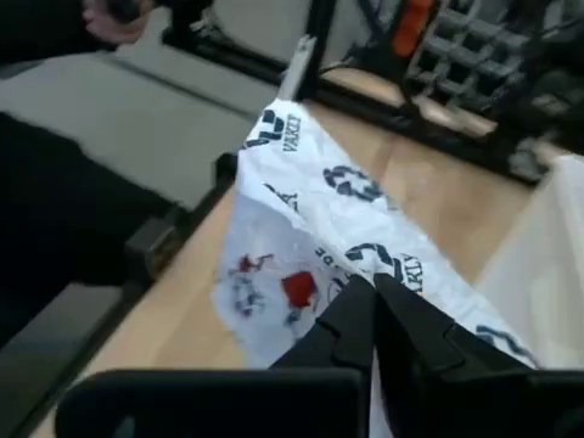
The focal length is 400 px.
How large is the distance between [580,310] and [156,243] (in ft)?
1.104

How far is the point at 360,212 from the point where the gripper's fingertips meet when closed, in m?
0.026

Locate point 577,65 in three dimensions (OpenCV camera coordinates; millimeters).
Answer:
(347, -188, 443)

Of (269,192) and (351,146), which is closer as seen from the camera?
(269,192)

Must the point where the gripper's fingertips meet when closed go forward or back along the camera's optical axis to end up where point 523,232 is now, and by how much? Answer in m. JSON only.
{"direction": "forward", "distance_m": 0.221}

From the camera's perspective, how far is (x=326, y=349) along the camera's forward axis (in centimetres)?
6.3

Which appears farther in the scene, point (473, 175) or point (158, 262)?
point (473, 175)

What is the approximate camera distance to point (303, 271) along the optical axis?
12.0cm

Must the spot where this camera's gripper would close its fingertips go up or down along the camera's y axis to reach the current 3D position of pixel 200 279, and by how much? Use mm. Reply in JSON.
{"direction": "down", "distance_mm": 43}

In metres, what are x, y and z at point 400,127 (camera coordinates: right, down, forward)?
(0.190, -0.159, 0.667)

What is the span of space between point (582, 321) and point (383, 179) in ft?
1.286

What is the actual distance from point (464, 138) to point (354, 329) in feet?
2.256

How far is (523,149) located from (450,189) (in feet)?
0.481

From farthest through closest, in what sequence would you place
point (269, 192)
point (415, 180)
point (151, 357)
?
point (415, 180) > point (151, 357) > point (269, 192)

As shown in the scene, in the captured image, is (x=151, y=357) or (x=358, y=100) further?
(x=358, y=100)

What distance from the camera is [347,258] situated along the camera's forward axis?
114 mm

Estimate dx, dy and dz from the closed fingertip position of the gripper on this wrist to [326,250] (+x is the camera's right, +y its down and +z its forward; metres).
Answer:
(-0.011, -0.010, 0.009)

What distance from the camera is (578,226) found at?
0.797ft

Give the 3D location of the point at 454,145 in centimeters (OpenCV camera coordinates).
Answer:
(27.9, -12.6, 64.9)

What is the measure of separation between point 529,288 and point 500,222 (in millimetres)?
303

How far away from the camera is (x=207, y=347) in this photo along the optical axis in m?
0.368

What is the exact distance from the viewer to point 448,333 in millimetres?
66

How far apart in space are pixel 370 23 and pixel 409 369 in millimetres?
616

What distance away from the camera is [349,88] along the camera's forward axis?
0.723 metres

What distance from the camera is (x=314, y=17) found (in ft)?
1.978

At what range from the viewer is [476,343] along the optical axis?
0.063 meters

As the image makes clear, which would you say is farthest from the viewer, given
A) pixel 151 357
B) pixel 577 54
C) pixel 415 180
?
pixel 415 180
